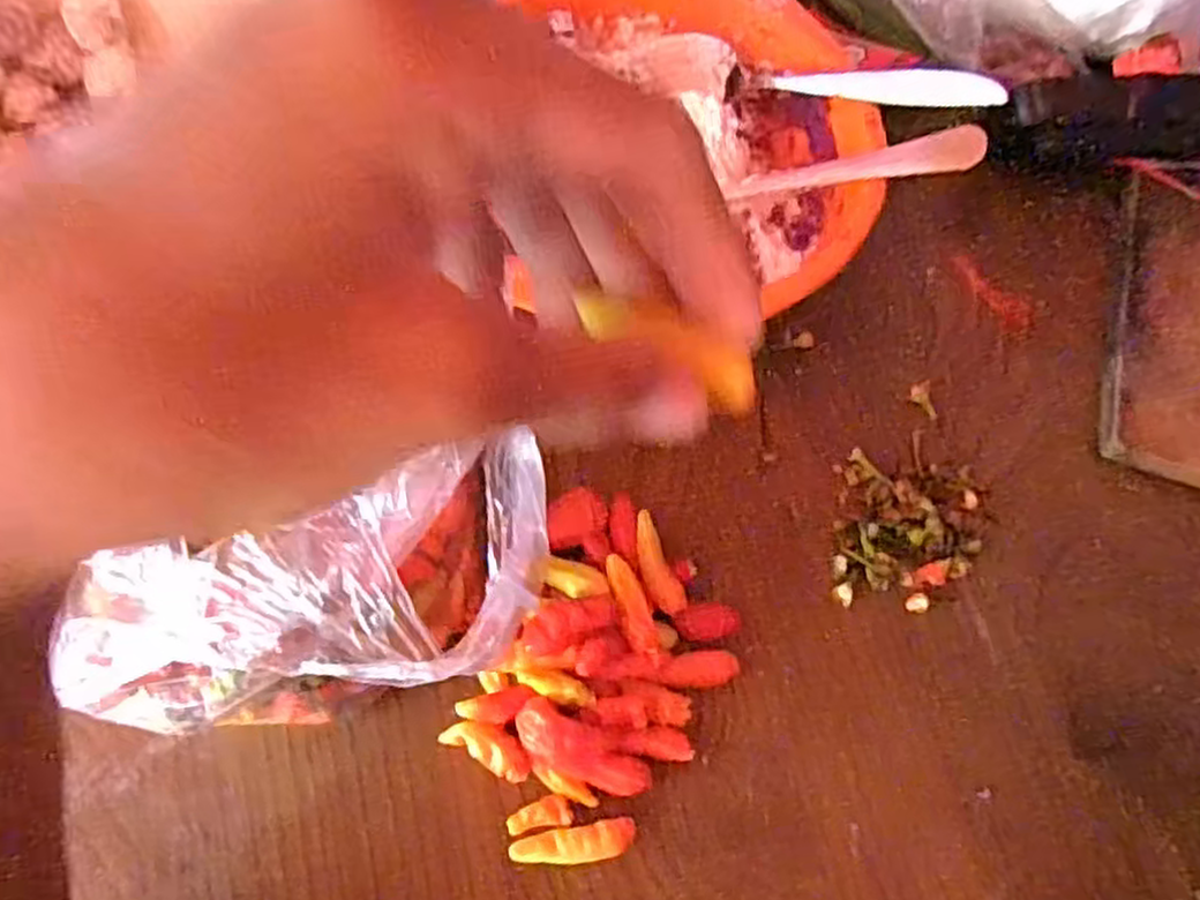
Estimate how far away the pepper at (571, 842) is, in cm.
30.6
